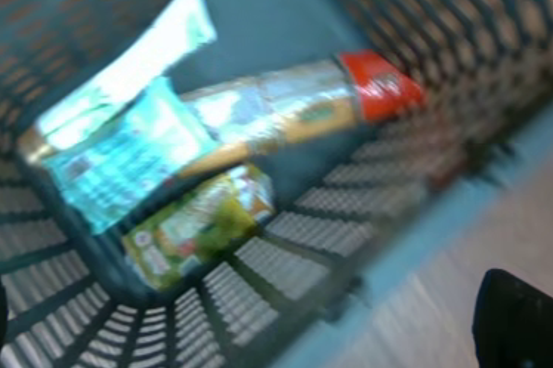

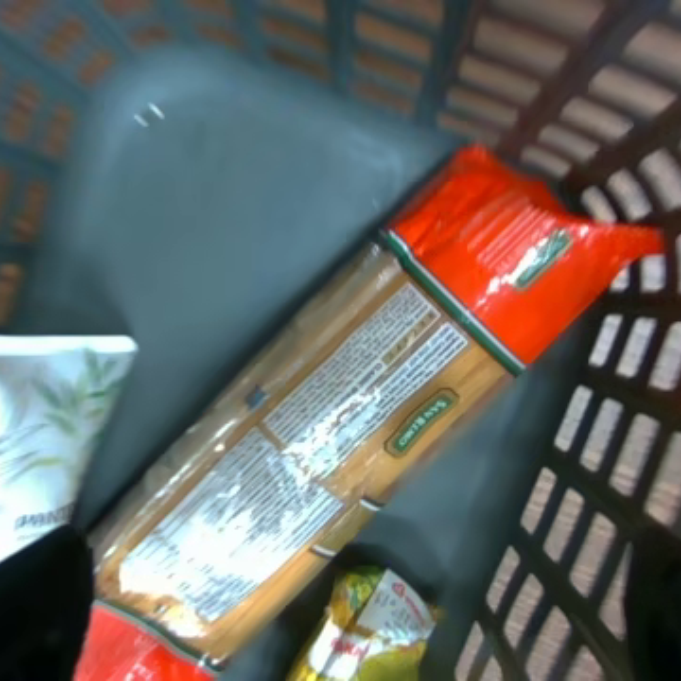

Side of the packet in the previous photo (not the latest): left.
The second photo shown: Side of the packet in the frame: right.
